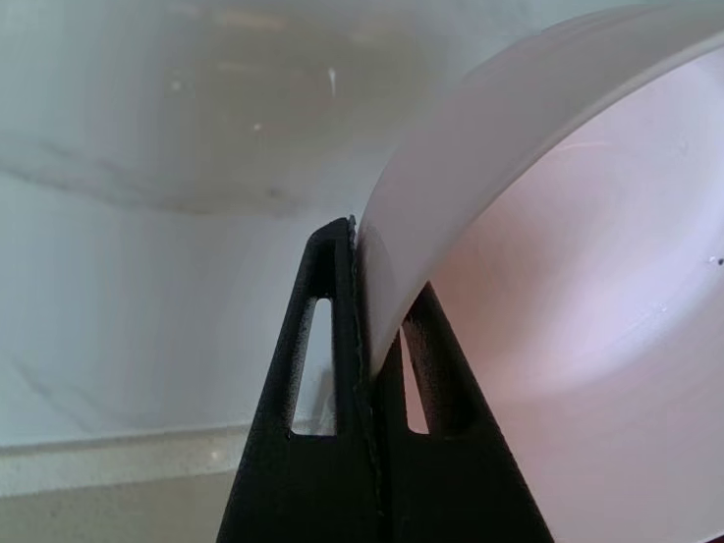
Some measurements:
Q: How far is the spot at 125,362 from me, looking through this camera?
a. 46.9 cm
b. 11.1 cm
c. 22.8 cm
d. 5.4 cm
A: a
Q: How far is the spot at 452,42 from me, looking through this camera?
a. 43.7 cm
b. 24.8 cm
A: a
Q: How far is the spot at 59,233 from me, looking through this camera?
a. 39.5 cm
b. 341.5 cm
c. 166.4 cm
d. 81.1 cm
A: a
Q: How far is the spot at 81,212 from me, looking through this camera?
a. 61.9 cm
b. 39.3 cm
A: b
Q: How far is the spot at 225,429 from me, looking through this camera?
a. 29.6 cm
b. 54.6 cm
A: b
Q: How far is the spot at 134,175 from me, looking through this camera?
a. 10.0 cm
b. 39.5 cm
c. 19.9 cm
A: b
